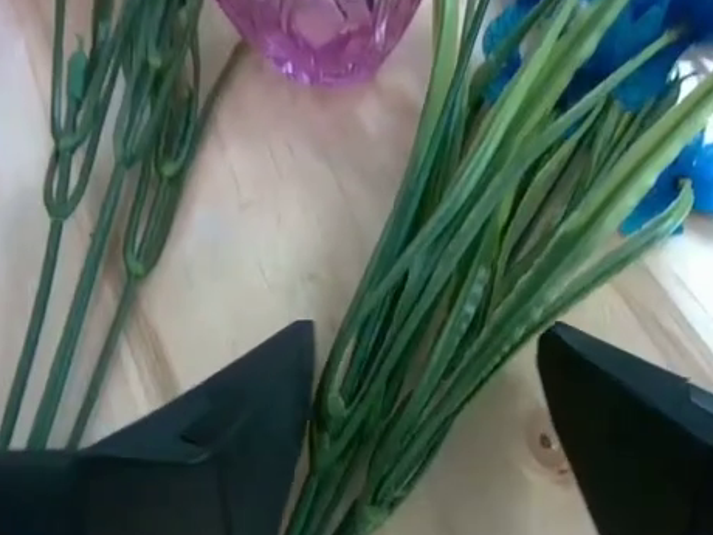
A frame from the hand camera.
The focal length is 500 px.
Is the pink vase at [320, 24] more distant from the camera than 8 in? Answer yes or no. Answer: No.
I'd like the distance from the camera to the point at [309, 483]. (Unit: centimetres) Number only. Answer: 9.7
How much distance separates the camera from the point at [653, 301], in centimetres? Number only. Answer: 11.9
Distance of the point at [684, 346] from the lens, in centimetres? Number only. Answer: 11.4
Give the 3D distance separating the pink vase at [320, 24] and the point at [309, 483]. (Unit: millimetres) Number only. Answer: 107
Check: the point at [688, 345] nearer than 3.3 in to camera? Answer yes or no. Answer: No.
